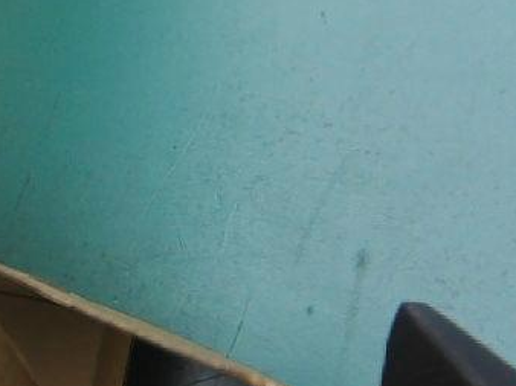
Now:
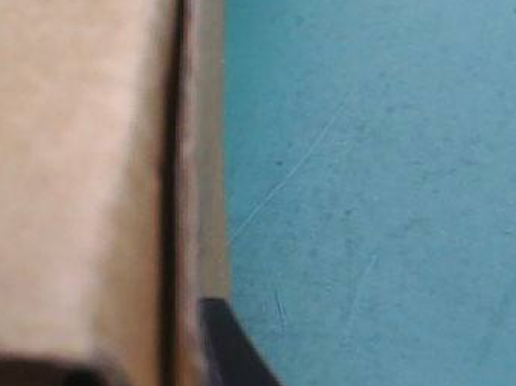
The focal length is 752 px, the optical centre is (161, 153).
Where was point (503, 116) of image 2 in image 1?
[312, 96]
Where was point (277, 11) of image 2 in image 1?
[163, 30]
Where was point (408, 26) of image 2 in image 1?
[251, 33]
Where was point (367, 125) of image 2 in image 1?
[227, 113]
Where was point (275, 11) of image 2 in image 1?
[162, 30]
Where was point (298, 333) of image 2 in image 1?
[193, 258]
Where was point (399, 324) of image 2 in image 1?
[251, 244]
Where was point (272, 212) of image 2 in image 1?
[172, 182]
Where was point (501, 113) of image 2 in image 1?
[311, 94]
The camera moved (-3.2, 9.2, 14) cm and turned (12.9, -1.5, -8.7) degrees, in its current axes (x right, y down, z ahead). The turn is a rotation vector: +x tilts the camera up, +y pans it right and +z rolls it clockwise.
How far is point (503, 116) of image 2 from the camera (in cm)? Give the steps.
Same point in image 1: (312, 96)
Lens distortion: small
With the camera's turn undone = (312, 96) rotated by (-12.9, 1.5, 8.7) degrees = (329, 291)
Shift in y = 291 - 116 = 175 px
Pixels from centre = 291 - 153 = 138 px
Depth = (focal length × move down - pixels from centre × move ahead) / shift = (752 × 9.2 - 138 × 14) / 175 = (6918.4 - 1932) / 175 = 4986.4 / 175 = 28.5 cm
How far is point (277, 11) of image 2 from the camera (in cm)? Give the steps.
Same point in image 1: (163, 30)
Lens distortion: small
With the camera's turn undone = (163, 30) rotated by (-12.9, 1.5, 8.7) degrees = (188, 203)
Shift in y = 203 - 11 = 192 px
Pixels from centre = 203 - 153 = 50 px
Depth = (focal length × move down - pixels from centre × move ahead) / shift = (752 × 9.2 - 50 × 14) / 192 = (6918.4 - 700) / 192 = 6218.4 / 192 = 32.4 cm
